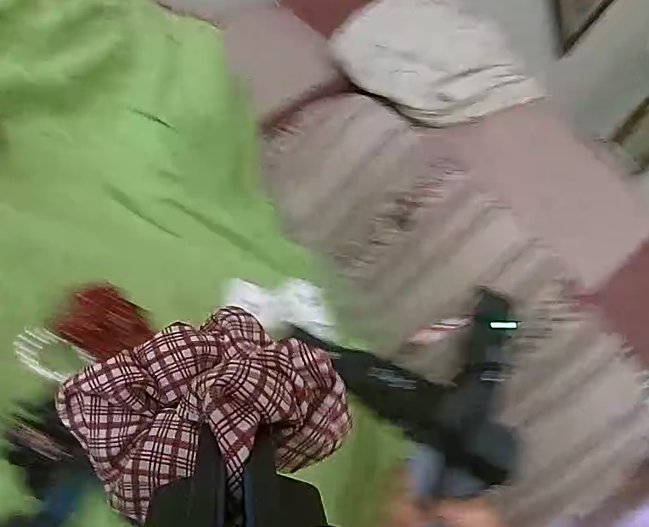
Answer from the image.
the surface at [313, 226]/the surface at [69, 368] farther from lens:
surface at [313, 226]
proximity winner the surface at [31, 158] vs the surface at [587, 83]:
surface at [31, 158]
the surface at [410, 501] depth estimate (m):
0.301
